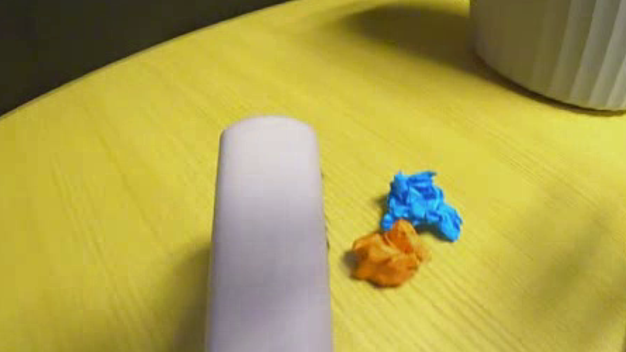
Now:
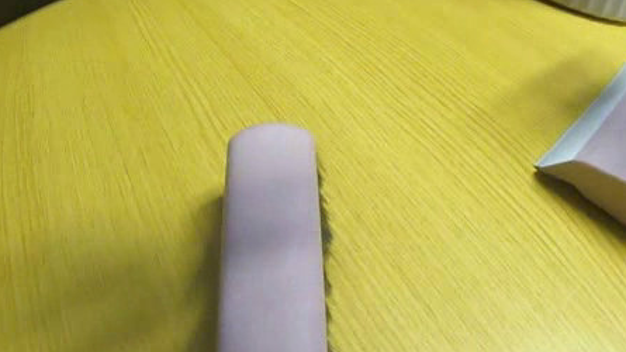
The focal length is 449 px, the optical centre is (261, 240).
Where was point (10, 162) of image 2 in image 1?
out of view
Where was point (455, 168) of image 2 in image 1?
out of view
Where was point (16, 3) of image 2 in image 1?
out of view
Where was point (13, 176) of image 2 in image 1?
out of view
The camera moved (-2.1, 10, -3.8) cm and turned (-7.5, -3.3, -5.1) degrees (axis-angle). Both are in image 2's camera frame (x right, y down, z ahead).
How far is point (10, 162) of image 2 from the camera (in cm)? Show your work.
In image 1: out of view, so can't triangulate
Estimated depth: about 24.3 cm
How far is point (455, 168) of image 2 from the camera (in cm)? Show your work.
In image 1: out of view, so can't triangulate
Estimated depth: about 20.2 cm
